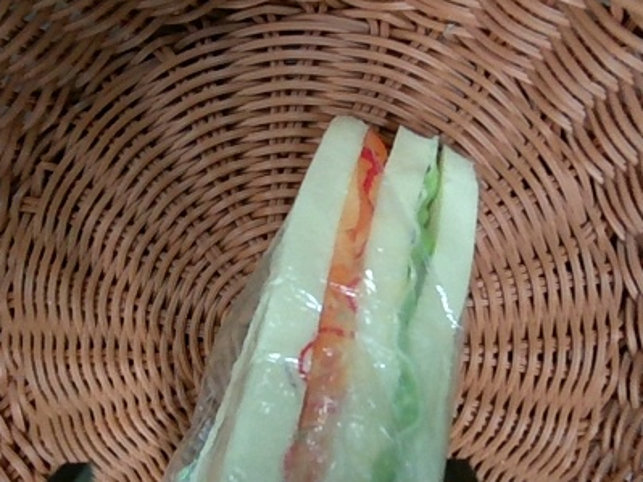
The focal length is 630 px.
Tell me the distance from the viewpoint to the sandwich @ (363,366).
~6.1 inches.
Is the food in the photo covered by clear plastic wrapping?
Yes, it is covered by clear plastic wrapping.
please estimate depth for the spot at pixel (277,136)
~8.3 inches.
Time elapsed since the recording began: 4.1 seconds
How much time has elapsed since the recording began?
4.1 seconds
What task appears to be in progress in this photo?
Picking or placing a packaged sandwich
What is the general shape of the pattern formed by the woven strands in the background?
The woven strands form curved, roughly concentric rings.
